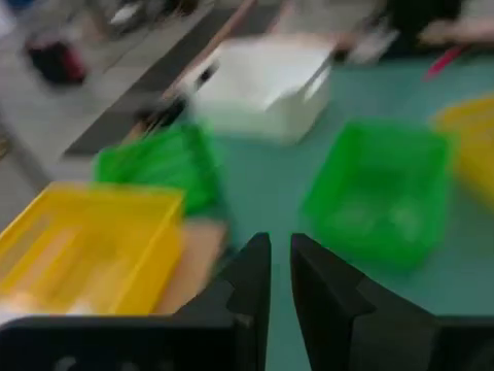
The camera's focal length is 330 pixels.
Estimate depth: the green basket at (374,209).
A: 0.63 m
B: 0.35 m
B: 0.35 m
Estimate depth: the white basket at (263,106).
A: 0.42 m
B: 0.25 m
A: 0.42 m
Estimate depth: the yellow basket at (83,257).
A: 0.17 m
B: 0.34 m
B: 0.34 m
